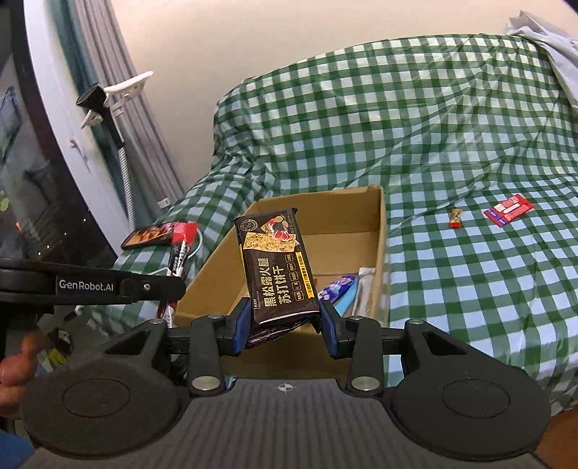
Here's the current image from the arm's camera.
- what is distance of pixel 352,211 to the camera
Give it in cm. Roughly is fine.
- The camera is 55 cm from pixel 352,211.
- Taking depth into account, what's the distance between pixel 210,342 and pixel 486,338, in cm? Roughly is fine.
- approx 39 cm
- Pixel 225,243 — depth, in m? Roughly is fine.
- I'd say 0.50 m.
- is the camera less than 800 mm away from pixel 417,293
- Yes
